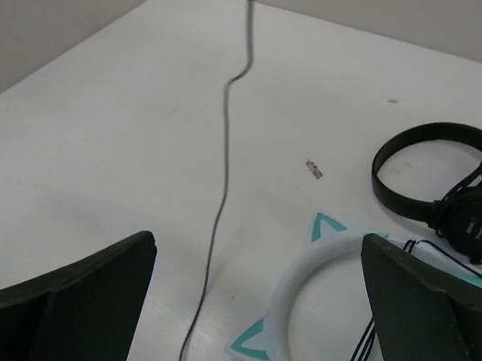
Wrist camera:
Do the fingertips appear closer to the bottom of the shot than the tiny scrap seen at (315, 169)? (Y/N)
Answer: Y.
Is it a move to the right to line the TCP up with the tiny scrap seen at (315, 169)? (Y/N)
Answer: Y.
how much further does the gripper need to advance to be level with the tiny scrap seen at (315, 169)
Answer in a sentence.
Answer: Counting only the direction the gripper points, the tiny scrap seen at (315, 169) is ahead of the jaw tips by 9.2 in.
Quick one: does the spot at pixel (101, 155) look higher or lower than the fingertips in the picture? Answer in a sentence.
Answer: In the picture, the spot at pixel (101, 155) appears higher than the fingertips.
